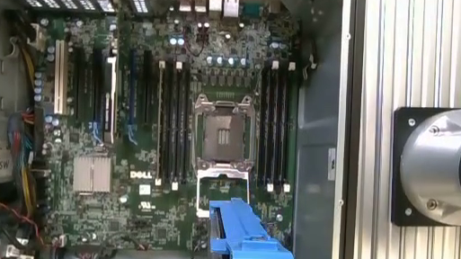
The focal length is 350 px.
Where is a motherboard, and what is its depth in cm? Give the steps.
Location: (168, 112)
Edges: (43, 128), (295, 131)
Span in the image = √((295 − 43)² + (131 − 128)²) = 252 px
Actual span ≈ 30.6 cm
Depth = focal length × actual span / span in the image = 350 × 30.6 / 252 = 42.5 cm
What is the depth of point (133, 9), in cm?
40.9
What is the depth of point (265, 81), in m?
0.437
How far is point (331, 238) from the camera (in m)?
0.322
